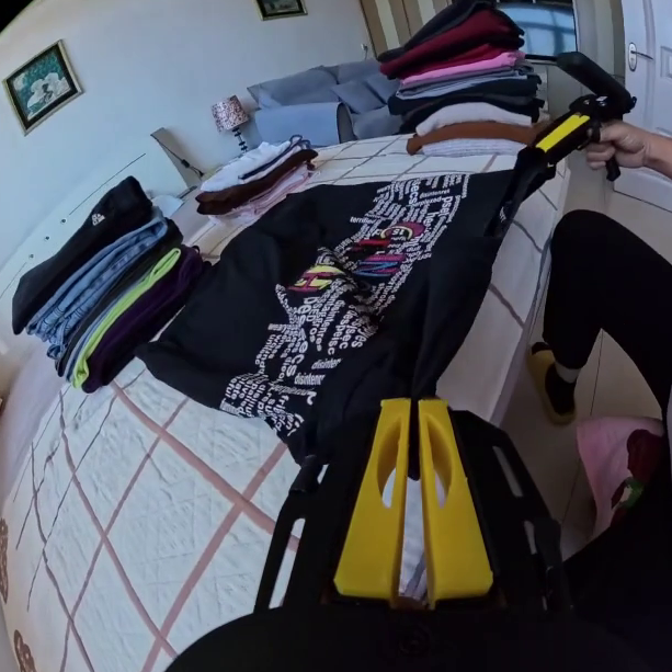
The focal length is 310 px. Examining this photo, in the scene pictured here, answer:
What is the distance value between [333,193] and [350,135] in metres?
2.008

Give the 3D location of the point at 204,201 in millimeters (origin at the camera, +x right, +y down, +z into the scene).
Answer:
(-454, -465, 980)

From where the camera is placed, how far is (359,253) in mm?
552

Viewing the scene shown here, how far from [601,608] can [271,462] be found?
407mm

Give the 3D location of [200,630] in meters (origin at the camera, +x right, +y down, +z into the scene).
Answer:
(-0.176, 0.303, 0.221)

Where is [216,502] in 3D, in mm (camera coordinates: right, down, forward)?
(-153, 188, 323)

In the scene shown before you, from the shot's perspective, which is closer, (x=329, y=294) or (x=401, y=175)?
(x=329, y=294)

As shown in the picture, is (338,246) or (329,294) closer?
(329,294)

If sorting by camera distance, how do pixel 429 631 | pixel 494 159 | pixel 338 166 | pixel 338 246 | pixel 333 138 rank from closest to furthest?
pixel 429 631 → pixel 338 246 → pixel 494 159 → pixel 338 166 → pixel 333 138

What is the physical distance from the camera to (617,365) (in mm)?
842

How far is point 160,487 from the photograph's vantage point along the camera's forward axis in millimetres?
378

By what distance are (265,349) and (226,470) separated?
0.616ft

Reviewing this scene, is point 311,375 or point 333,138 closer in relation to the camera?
point 311,375

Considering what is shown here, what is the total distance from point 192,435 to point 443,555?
441 millimetres

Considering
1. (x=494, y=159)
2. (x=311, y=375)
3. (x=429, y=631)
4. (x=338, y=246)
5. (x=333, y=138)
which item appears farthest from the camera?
(x=333, y=138)

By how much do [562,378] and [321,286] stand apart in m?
0.813

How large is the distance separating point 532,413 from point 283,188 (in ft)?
3.772

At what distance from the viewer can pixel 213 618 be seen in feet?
0.747

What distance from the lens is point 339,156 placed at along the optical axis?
3.959 ft

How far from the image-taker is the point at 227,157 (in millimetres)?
2652

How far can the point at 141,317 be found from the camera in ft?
2.324

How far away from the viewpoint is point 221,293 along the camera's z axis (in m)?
0.652

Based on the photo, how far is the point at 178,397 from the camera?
495 millimetres
